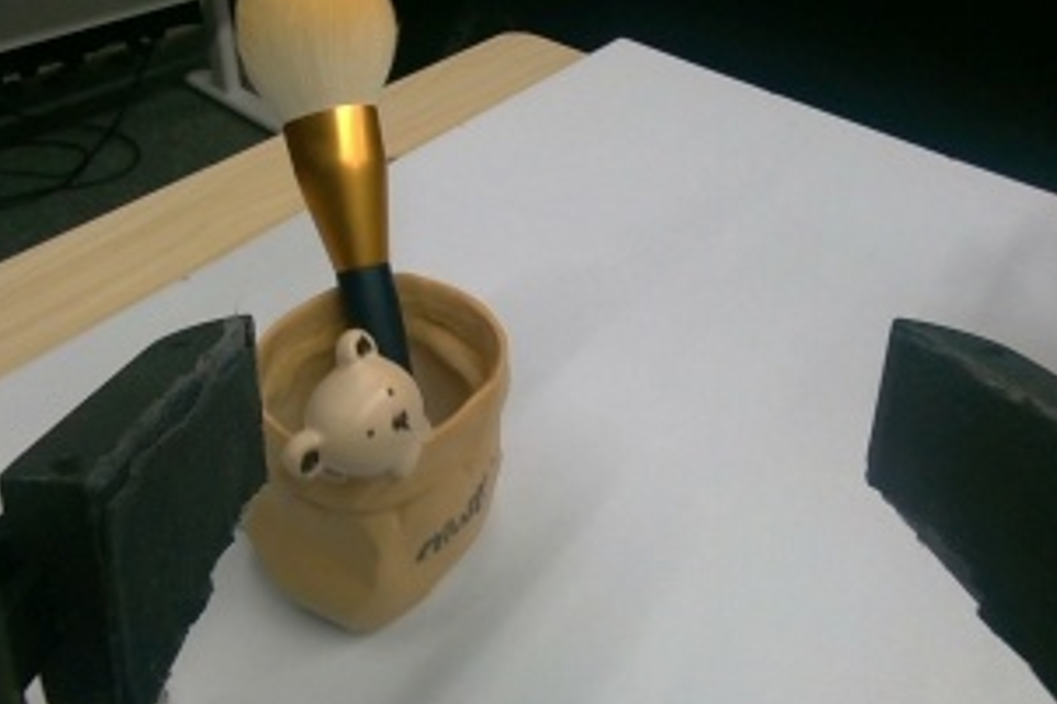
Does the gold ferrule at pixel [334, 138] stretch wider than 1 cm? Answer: Yes.
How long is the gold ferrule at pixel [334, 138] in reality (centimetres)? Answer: Approx. 4.6 cm.
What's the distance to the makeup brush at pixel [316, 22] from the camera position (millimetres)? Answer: Approx. 207 mm.
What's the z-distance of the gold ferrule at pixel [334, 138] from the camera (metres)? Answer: Approx. 0.216 m.
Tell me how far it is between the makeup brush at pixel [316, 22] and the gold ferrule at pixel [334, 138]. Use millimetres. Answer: Approx. 31 mm.
